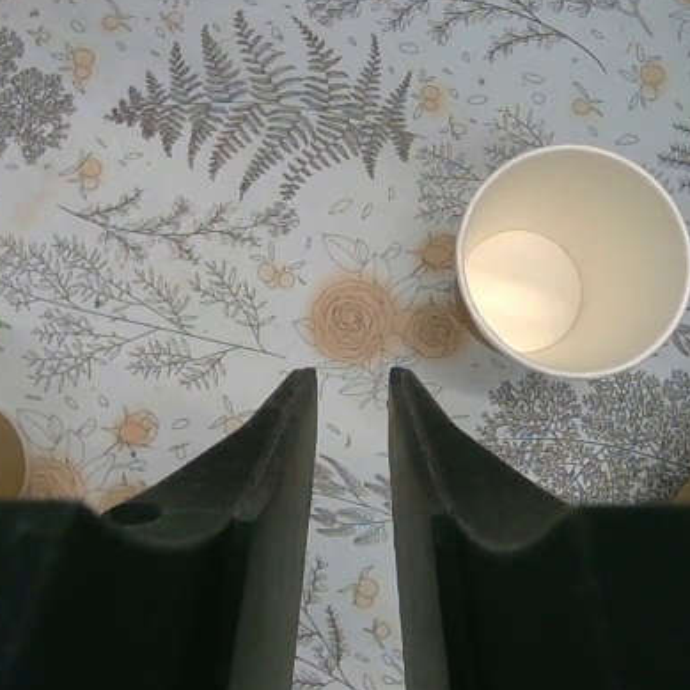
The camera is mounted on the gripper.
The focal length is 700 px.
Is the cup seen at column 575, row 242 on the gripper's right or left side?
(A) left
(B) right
(B) right

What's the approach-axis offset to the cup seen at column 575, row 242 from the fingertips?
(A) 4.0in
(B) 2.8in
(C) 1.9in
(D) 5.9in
(D) 5.9in

